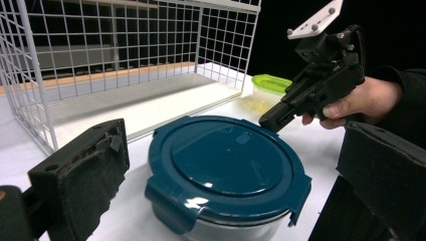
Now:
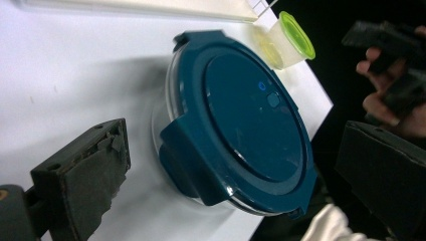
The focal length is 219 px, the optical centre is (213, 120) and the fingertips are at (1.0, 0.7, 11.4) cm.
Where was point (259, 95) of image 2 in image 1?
[226, 140]
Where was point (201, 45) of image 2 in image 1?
[169, 131]
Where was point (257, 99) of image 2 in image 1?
[224, 144]
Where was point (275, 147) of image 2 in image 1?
[249, 170]
